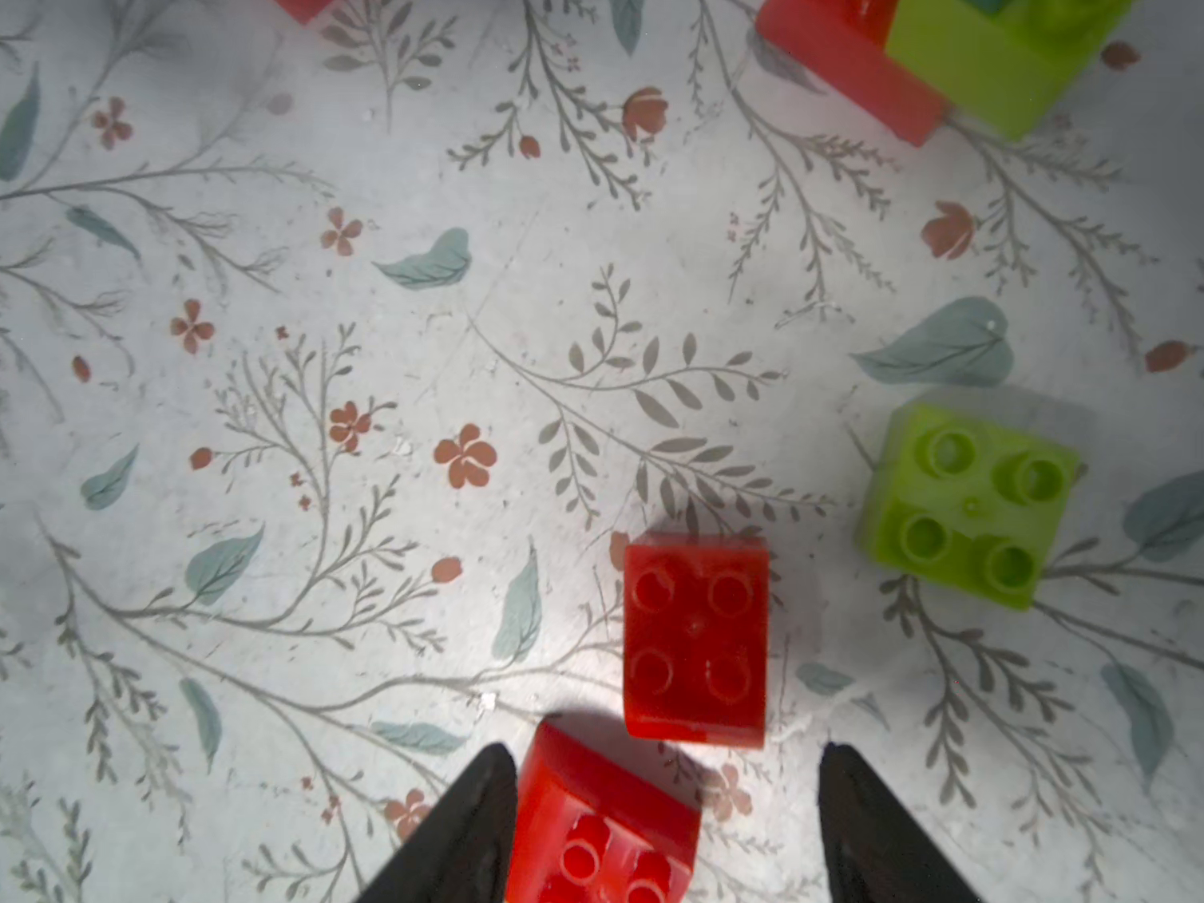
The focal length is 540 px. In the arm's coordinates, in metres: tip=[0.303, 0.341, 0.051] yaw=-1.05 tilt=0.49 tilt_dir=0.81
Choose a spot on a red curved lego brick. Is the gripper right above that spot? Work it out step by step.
Red curved lego brick: at (602, 847)
Where the gripper would land: (692, 721)
Gap right in the image ~ -0.020 m
Gap up in the image ~ -0.028 m
Image right, in the arm's axes = (cos(yaw), sin(yaw)) = (cos(-1.05), sin(-1.05)) = (0.498, -0.867)
Image up, in the arm's axes = (-sin(yaw), cos(yaw)) = (0.867, 0.498)
Move = gap right * image right + gap up * image up = -0.020 * (0.498, -0.867) + (-0.028) * (0.867, 0.498) = (-0.034, 0.003) m
Goal = tip + move = (0.303, 0.341) + (-0.034, 0.003) = (0.269, 0.344) m
Length of the move = sqrt((-0.034)**2 + 0.003**2) = 0.034 m
Lined up (within 0.02 m)? 0.034 >= 0.02, so no
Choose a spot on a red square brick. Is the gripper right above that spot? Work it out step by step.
Red square brick: at (695, 639)
Where the gripper would land: (692, 721)
Gap right in the image ~ 0.001 m
Gap up in the image ~ 0.017 m
Image right, in the arm's axes = (cos(yaw), sin(yaw)) = (cos(-1.05), sin(-1.05)) = (0.498, -0.867)
Image up, in the arm's axes = (-sin(yaw), cos(yaw)) = (0.867, 0.498)
Move = gap right * image right + gap up * image up = 0.001 * (0.498, -0.867) + 0.017 * (0.867, 0.498) = (0.015, 0.008) m
Goal = tip + move = (0.303, 0.341) + (0.015, 0.008) = (0.318, 0.349) m
Length of the move = sqrt(0.015**2 + 0.008**2) = 0.017 m
Lined up (within 0.02 m)? 0.017 < 0.02, so yes
